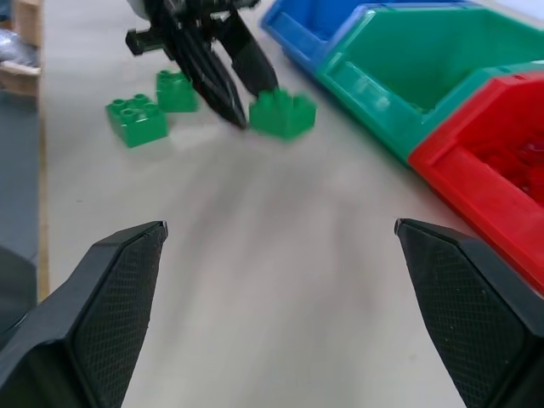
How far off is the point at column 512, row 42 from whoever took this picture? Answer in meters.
Estimated at 0.283 m.

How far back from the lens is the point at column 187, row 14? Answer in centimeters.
It's 19.5 cm away.

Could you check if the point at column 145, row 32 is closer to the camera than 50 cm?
Yes.

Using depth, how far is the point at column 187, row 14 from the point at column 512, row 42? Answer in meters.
That's roughly 0.271 m.

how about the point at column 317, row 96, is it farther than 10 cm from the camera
Yes.

